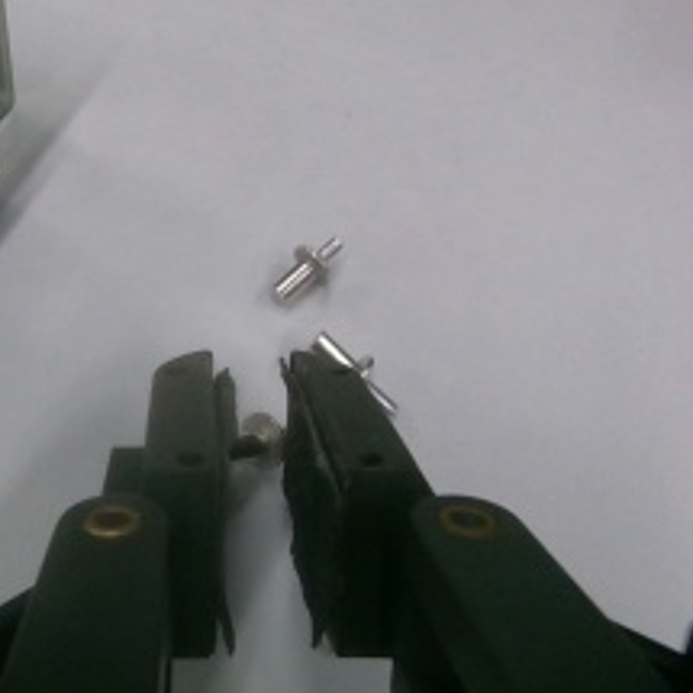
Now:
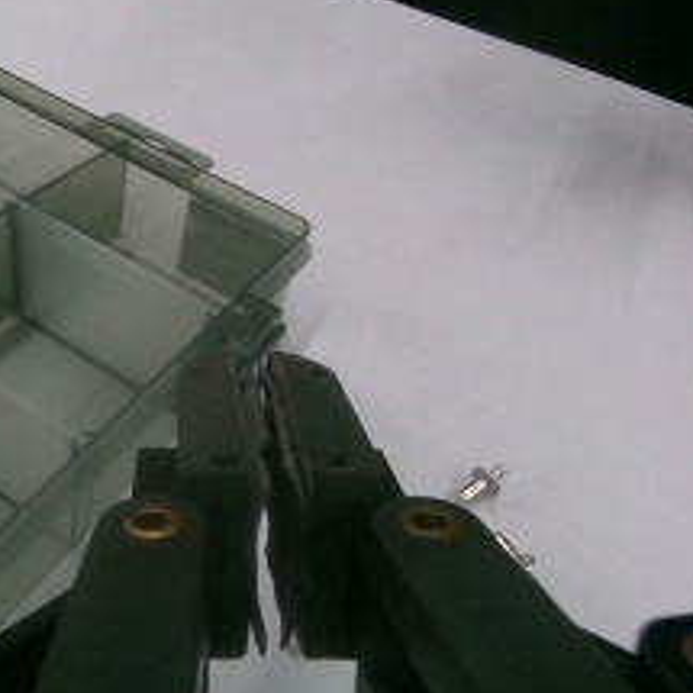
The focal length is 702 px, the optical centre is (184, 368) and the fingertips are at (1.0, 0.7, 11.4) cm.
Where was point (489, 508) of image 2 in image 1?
[321, 304]
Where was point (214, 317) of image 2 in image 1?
out of view
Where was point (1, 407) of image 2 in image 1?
out of view
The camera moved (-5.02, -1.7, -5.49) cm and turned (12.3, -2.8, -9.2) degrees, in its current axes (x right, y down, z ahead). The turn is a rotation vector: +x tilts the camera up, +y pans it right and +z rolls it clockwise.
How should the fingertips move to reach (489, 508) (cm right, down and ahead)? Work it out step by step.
Same point in image 1: (321, 304)
Lens distortion: small
Corrected for the turn = (321, 304) rotated by (-12.3, 2.8, 9.2) degrees = (354, 481)
Disparity in x = 354 - 489 = -135 px
Pixels from centre = 354 - 184 = 170 px
Depth = (focal length × move right - pixels from centre × move ahead) / disparity = (702 × (-5.02) - 170 × (-5.49)) / (-135) = (-3524.04 - (-933.3)) / (-135) = -2590.74 / (-135) = 19.2 cm
Right of the camera = (x - centre x) × depth / focal length = (489 - 184) × 19.2 / 702 = 8.3 cm
Down from the camera = (y - centre y) × depth / focal length = (508 - 368) × 19.2 / 702 = 3.8 cm
From the fingertips = (right, down, depth) - fingertips = (8.3, 3.8, 19.2) - (1.0, 0.7, 11.4) = (7.3, 3.1, 7.8) cm
Would closing now pinch that exact spot? no
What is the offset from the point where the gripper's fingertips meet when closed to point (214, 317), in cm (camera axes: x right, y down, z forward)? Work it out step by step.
Same point in image 1: out of view, so can't triangulate
Estimated depth ≈ 16.1 cm
Right of the camera = (x - centre x) × depth / focal length = (214 - 184) × 16.1 / 702 = 0.7 cm
Down from the camera = (y - centre y) × depth / focal length = (317 - 368) × 16.1 / 702 = -1.2 cm
From the fingertips = (right, down, depth) - fingertips = (0.7, -1.2, 16.1) - (1.0, 0.7, 11.4) = (-0.3, -1.9, 4.7) cm
Would closing now pinch that exact spot? no
